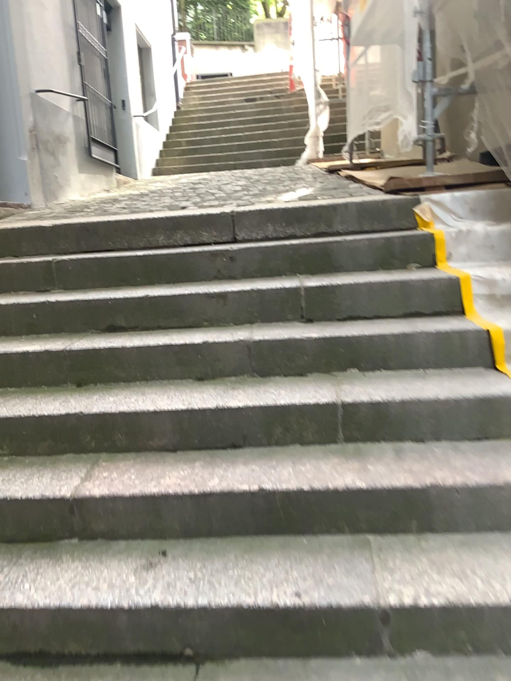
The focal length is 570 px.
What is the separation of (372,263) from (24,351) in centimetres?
164

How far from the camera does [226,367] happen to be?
2.26 meters

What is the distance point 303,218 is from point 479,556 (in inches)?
74.0

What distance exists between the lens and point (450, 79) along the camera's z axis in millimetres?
2924

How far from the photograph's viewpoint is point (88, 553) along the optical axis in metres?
1.70

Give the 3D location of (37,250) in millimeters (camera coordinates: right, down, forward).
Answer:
(-1163, -445, 3035)

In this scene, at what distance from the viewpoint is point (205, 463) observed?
1886 millimetres

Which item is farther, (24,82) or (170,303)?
(24,82)

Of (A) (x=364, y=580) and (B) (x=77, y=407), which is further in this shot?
(B) (x=77, y=407)

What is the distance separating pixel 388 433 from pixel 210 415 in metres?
0.62

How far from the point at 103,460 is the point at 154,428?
20cm

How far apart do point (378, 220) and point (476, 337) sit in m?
1.01

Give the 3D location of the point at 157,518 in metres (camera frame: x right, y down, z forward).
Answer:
(-0.30, 0.58, 1.76)

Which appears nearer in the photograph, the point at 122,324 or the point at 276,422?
the point at 276,422

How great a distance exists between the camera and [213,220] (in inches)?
118

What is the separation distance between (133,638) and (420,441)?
1083 mm

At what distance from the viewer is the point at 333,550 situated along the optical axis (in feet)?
5.33

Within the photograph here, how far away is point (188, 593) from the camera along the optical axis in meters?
1.50

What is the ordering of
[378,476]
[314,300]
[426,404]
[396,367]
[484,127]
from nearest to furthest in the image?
1. [378,476]
2. [426,404]
3. [396,367]
4. [314,300]
5. [484,127]

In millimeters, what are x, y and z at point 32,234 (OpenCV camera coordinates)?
(-1205, -536, 3070)

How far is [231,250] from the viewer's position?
2.93 meters

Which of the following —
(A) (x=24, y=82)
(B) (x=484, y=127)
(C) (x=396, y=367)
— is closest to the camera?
(C) (x=396, y=367)

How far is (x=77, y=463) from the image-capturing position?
1965 millimetres
